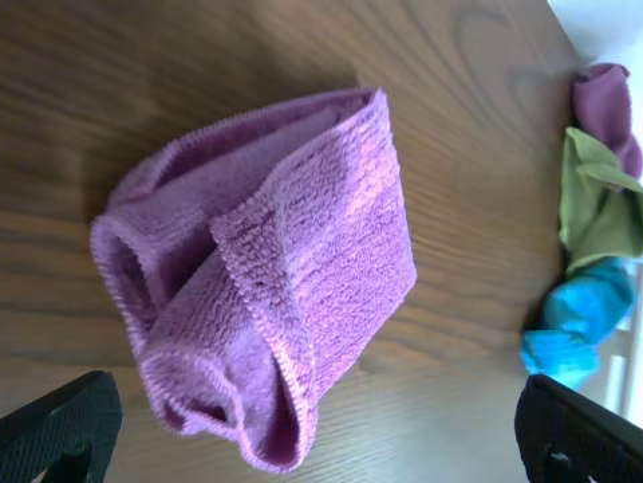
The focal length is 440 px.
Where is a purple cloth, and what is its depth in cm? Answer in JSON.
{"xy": [252, 248], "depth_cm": 12.9}
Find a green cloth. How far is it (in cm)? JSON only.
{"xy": [607, 203], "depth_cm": 49.1}
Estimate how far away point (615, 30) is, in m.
0.48
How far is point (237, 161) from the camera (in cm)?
16.0
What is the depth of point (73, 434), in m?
0.08
